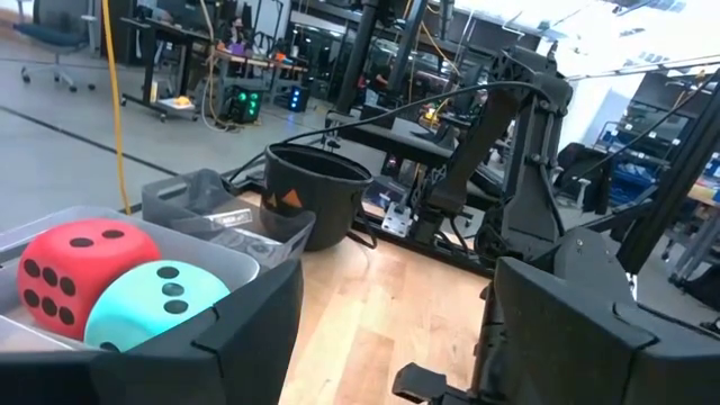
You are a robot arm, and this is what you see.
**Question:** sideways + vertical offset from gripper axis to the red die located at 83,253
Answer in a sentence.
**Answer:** The in-plane displacement from the gripper axis to the red die located at 83,253 amounts to 23.9 cm left and 8.1 cm down.

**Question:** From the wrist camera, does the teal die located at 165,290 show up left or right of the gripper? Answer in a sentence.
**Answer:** Horizontally, the teal die located at 165,290 is offset from the gripper to the left.

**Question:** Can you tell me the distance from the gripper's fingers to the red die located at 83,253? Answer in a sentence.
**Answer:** From the end effector fingertips to the red die located at 83,253 it is 30.2 cm.

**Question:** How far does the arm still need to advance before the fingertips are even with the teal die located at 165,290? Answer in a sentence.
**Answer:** Depth-wise, along the approach, the teal die located at 165,290 lies in front of the fingers by 14.7 cm.

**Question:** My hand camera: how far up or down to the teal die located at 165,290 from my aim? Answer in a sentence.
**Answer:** In gripper coordinates, the vertical delta from the gripper's pointing axis to the teal die located at 165,290 is 10.4 cm down.

